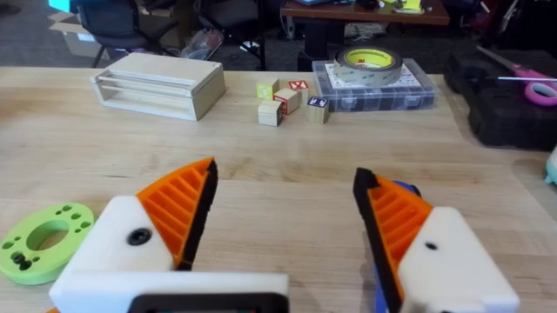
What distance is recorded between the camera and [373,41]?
3080 millimetres

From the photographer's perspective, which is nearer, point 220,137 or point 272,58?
point 220,137

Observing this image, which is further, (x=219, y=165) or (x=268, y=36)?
(x=268, y=36)

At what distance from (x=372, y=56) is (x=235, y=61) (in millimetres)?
2407

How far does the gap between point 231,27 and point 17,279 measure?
2339 mm

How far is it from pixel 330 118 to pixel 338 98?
3.4cm

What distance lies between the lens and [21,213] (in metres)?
0.366

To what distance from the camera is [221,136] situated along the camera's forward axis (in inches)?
18.74

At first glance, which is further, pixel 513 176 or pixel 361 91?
pixel 361 91

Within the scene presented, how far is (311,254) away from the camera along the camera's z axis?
1.060 ft

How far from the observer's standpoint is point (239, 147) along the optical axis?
45.7 cm

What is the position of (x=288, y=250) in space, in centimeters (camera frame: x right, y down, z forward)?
(0.6, 10.1, 32.6)

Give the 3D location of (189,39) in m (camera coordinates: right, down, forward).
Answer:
(-0.824, -0.997, 2.819)

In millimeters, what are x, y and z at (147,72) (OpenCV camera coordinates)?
(-223, -132, 528)

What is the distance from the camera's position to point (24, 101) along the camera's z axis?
0.564 m

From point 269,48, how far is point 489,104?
2792 millimetres

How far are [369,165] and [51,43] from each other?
3.906m

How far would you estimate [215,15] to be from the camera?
2362 millimetres

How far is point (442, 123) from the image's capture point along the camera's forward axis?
1.630 feet

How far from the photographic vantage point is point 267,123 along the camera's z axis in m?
0.497

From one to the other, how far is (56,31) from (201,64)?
3.926 meters

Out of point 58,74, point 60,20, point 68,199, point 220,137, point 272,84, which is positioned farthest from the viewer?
point 60,20

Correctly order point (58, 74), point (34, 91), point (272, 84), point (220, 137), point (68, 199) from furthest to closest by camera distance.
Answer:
1. point (58, 74)
2. point (34, 91)
3. point (272, 84)
4. point (220, 137)
5. point (68, 199)
